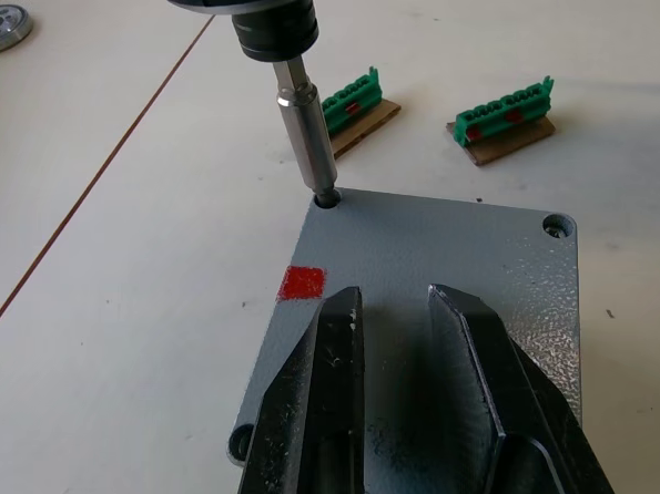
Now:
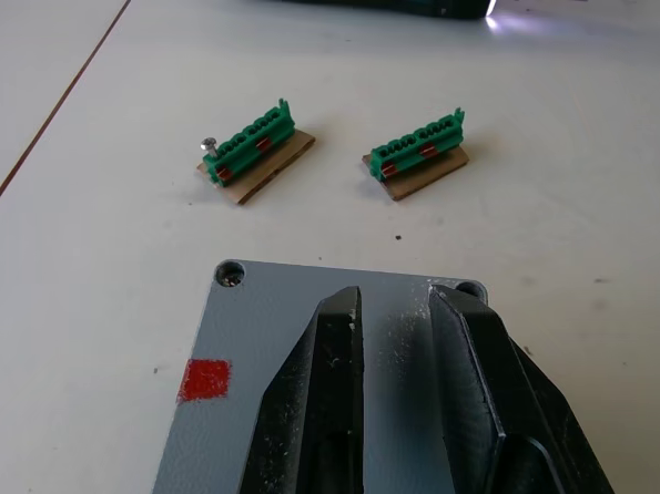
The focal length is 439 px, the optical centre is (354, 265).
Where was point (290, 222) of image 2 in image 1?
[374, 181]
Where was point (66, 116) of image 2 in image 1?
[174, 84]
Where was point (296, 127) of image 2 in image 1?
[383, 96]
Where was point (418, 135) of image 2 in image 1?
[505, 102]
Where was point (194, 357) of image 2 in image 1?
[293, 264]
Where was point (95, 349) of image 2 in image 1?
[194, 282]
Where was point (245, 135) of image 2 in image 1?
[336, 99]
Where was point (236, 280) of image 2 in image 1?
[333, 204]
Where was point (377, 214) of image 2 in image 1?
[459, 177]
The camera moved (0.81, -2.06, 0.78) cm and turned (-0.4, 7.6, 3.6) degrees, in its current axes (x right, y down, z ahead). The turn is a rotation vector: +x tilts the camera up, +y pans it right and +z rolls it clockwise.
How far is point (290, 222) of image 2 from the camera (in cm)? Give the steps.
In image 1: (374, 181)
Lens distortion: small
With the camera's turn undone = (374, 181) rotated by (0.4, -7.6, -3.6) degrees = (310, 178)
Disparity in y = 178 − 222 = -44 px
Pixels from centre = 178 − 265 = -87 px
Depth = (focal length × move down − pixels from centre × move ahead) ÷ disparity = (439 × (-2.06) − (-87) × 0.78) ÷ (-44) = (-904.34 − (-67.86)) ÷ (-44) = -836.48 ÷ (-44) = 19.0 cm
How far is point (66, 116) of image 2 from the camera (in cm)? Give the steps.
In image 1: (174, 84)
Lens distortion: small
With the camera's turn undone = (174, 84) rotated by (0.4, -7.6, -3.6) degrees = (89, 82)
Disparity in y = 82 − 116 = -34 px
Pixels from centre = 82 − 265 = -183 px
Depth = (focal length × move down − pixels from centre × move ahead) ÷ disparity = (439 × (-2.06) − (-183) × 0.78) ÷ (-34) = (-904.34 − (-142.74)) ÷ (-34) = -761.6 ÷ (-34) = 22.4 cm
